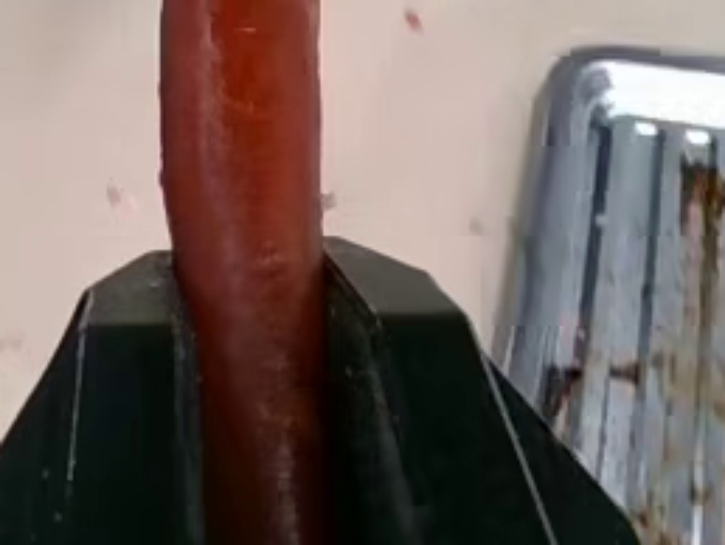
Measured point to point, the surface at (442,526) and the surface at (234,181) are 33 millimetres apart.
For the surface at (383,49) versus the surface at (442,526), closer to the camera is the surface at (442,526).
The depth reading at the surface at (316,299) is 84 millimetres.
